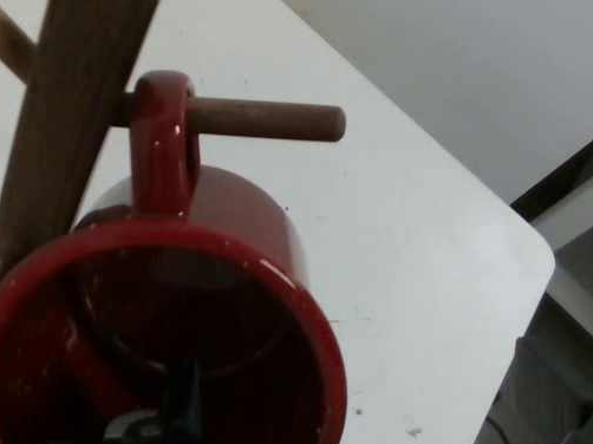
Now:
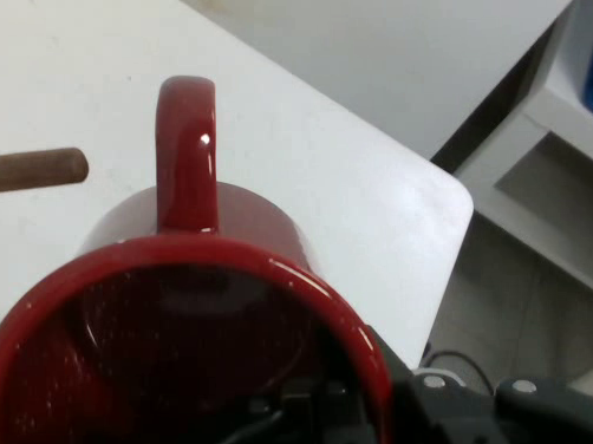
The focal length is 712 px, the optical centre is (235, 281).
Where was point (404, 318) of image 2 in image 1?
[477, 361]
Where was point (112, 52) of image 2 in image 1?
[231, 55]
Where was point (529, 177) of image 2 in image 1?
[585, 253]
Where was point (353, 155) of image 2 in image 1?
[444, 194]
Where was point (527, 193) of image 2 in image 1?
[581, 268]
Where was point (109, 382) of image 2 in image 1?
[292, 342]
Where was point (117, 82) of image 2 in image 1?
[232, 84]
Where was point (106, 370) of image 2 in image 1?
[292, 331]
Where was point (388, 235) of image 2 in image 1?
[469, 277]
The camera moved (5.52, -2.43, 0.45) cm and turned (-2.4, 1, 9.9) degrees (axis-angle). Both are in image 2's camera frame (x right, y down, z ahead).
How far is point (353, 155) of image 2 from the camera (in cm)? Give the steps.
In image 1: (444, 194)
Lens distortion: small
With the camera's turn undone = (444, 194) rotated by (2.4, -1, -9.9) degrees = (411, 130)
Disparity in x = 411 − 353 = 58 px
Pixels from centre = 411 − 235 = 176 px
Depth = (focal length × move right − pixels from centre × move ahead) ÷ disparity = (712 × 5.52 − 176 × 0.45) ÷ 58 = (3930.24 − 79.2) ÷ 58 = 3851.04 ÷ 58 = 66.4 cm
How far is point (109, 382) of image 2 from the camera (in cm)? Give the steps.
In image 1: (292, 342)
Lens distortion: small
With the camera's turn undone = (292, 342) rotated by (2.4, -1, -9.9) degrees = (286, 303)
Disparity in x = 286 − 109 = 177 px
Pixels from centre = 286 − 235 = 51 px
Depth = (focal length × move right − pixels from centre × move ahead) ÷ disparity = (712 × 5.52 − 51 × 0.45) ÷ 177 = (3930.24 − 22.95) ÷ 177 = 3907.29 ÷ 177 = 22.1 cm
